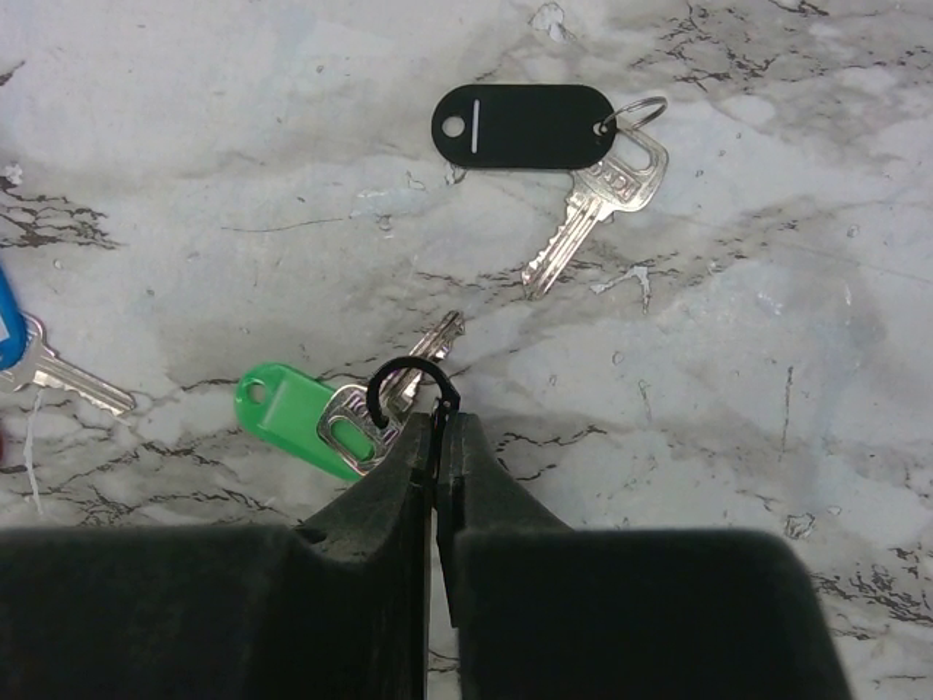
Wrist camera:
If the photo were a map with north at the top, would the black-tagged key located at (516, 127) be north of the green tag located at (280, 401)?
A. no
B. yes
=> B. yes
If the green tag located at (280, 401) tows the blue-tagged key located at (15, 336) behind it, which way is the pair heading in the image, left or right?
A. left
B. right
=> B. right
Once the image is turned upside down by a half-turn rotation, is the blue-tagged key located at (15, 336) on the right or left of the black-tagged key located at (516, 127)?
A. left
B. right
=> B. right
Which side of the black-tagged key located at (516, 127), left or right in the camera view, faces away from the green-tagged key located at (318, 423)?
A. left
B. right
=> B. right
